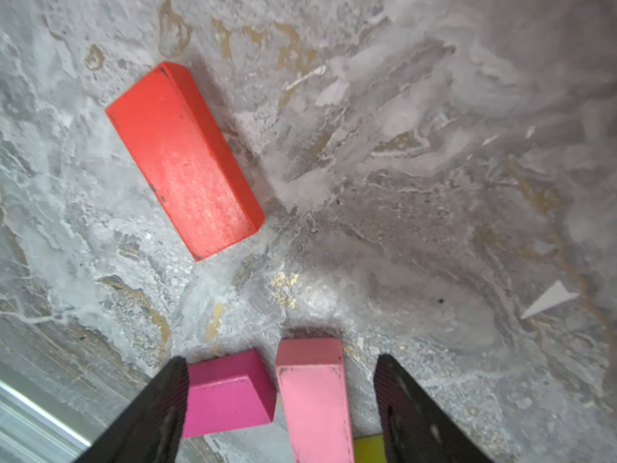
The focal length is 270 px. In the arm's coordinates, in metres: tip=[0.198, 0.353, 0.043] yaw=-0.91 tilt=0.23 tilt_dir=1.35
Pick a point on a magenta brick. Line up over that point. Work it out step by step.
Magenta brick: at (229, 393)
Where the gripper would land: (295, 317)
Offset right in the picture ≈ -0.028 m
Offset up in the picture ≈ -0.031 m
Picture right, in the arm's axes = (cos(yaw), sin(yaw)) = (cos(-0.91), sin(-0.91)) = (0.614, -0.790)
Picture up, in the arm's axes = (-sin(yaw), cos(yaw)) = (0.790, 0.614)
Move = offset right × picture right + offset up × picture up = -0.028 × (0.614, -0.790) + (-0.031) × (0.790, 0.614) = (-0.042, 0.003) m
Target = tip + move = (0.198, 0.353) + (-0.042, 0.003) = (0.156, 0.356) m
Distance to move = √((-0.042)² + 0.003²) = 0.042 m
Lined up before moving (within 0.02 m)? 0.042 ≥ 0.02, so no
